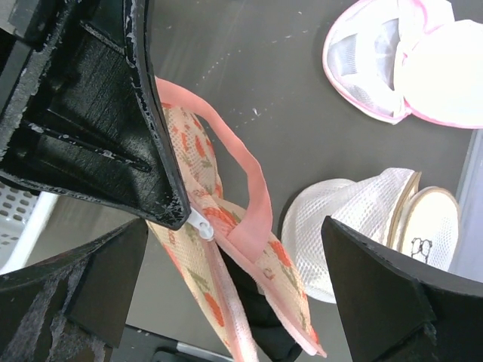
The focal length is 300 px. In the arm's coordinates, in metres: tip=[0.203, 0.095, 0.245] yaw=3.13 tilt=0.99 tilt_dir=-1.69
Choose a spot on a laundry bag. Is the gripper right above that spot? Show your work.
Laundry bag: at (219, 224)
Spot straight below the gripper: (229, 222)
Error right in the image ≈ -0.006 m
Error up in the image ≈ -0.001 m
Image right, in the arm's axes = (cos(yaw), sin(yaw)) = (cos(3.13), sin(3.13)) = (-1.000, 0.012)
Image up, in the arm's axes = (-sin(yaw), cos(yaw)) = (-0.012, -1.000)
Move = error right × image right + error up × image up = -0.006 × (-1.000, 0.012) + (-0.001) × (-0.012, -1.000) = (0.006, 0.001) m
New position = tip + move = (0.203, 0.095) + (0.006, 0.001) = (0.209, 0.096) m
Length of the move = √(0.006² + 0.001²) = 0.006 m
Lined up (within 0.02 m)? 0.006 < 0.02, so yes
